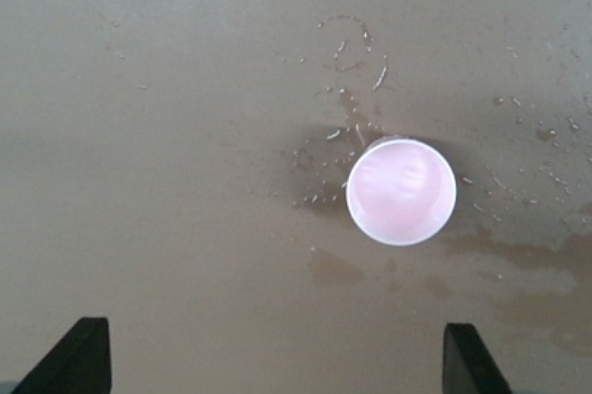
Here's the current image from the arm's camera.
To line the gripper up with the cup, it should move 8.9 centimetres right and 1.2 centimetres up.
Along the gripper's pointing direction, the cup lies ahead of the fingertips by 29.7 centimetres.
